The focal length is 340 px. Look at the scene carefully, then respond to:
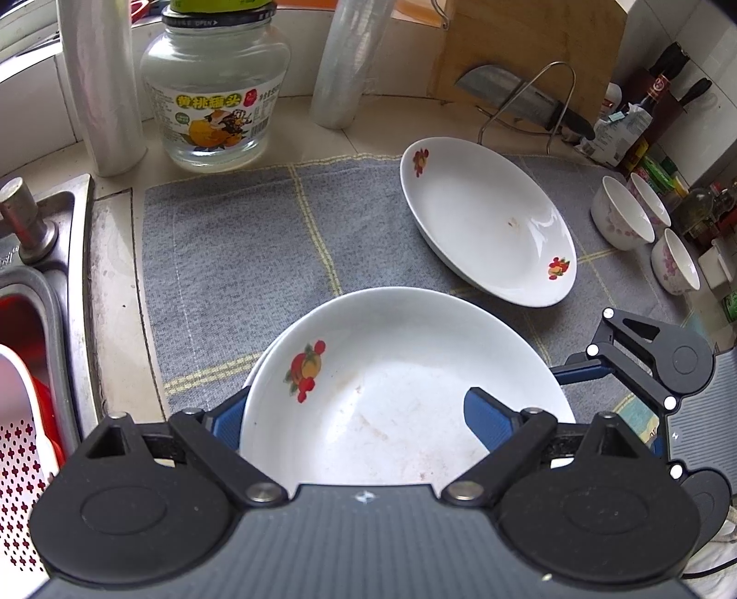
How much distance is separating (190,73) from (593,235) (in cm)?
45.1

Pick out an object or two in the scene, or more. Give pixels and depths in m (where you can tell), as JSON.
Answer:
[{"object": "knife", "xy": [530, 99], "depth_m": 0.319}, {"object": "red-and-white colander", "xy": [28, 415]}, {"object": "glass jar", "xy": [214, 92]}]

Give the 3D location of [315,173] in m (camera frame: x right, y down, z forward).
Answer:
(-0.040, -0.112, 0.265)

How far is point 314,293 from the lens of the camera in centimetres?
21.3

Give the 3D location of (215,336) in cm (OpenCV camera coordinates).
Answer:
(-8.7, 1.6, 18.7)

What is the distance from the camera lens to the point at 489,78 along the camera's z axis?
281mm

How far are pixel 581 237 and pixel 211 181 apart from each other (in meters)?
0.395

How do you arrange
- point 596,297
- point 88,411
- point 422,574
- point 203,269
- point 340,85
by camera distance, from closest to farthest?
point 422,574 → point 88,411 → point 203,269 → point 340,85 → point 596,297

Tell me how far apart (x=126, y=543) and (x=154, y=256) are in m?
0.202

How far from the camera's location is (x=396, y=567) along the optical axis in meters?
0.042

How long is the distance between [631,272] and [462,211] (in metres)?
0.284

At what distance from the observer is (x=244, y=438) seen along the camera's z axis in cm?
11.5

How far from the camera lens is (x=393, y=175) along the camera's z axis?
0.923ft

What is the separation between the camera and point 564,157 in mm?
440

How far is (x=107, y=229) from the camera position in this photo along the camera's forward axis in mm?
196

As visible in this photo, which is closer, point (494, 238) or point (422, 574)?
point (422, 574)

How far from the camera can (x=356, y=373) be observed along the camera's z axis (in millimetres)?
169

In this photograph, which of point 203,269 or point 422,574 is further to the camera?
point 203,269
